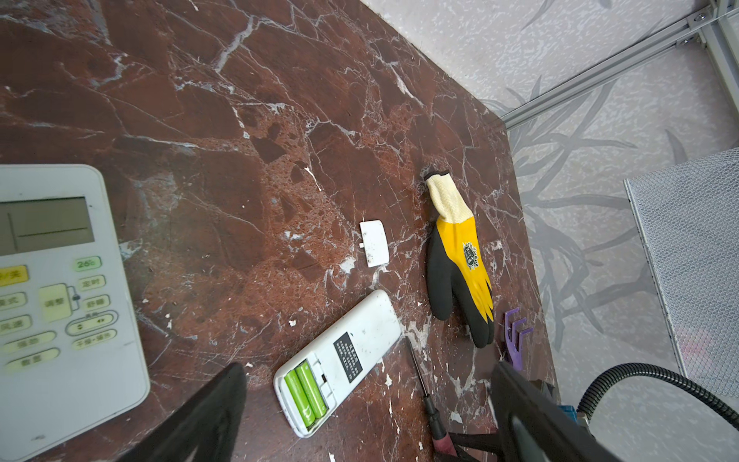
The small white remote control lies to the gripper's left.
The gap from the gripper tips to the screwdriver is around twenty-four centimetres.
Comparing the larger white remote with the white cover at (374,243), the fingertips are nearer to the larger white remote.
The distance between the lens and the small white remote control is twenty-three centimetres.
